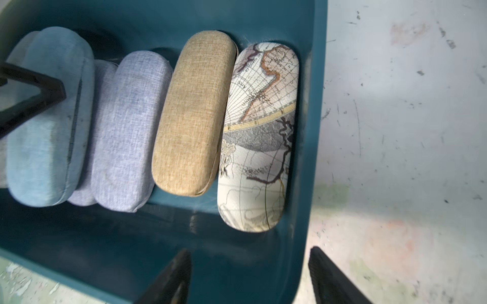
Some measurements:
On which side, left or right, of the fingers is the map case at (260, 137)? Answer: right
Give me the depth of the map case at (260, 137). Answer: about 5.6 inches
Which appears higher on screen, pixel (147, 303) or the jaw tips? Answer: the jaw tips
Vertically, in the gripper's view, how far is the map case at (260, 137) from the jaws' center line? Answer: up by 1.4 inches
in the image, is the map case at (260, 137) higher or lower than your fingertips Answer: higher
